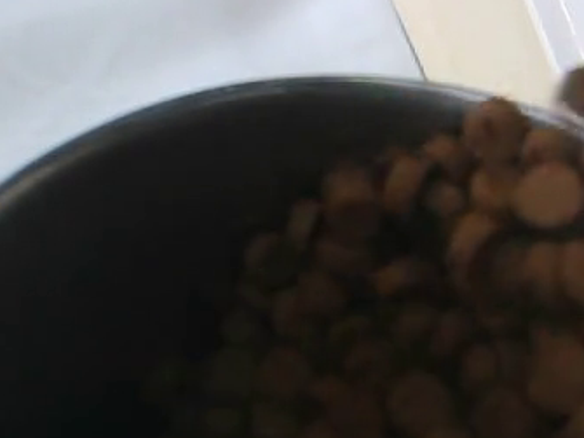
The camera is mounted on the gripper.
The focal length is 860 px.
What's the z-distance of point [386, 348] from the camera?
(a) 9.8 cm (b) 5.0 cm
(a)
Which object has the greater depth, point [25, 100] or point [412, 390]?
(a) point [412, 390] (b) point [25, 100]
(b)
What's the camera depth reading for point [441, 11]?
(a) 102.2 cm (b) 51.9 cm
(b)
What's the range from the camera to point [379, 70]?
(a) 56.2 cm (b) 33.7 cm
(a)
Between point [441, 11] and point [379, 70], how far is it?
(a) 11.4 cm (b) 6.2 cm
(b)
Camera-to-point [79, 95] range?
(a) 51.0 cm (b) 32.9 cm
(a)
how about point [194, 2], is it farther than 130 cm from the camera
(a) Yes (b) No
(b)
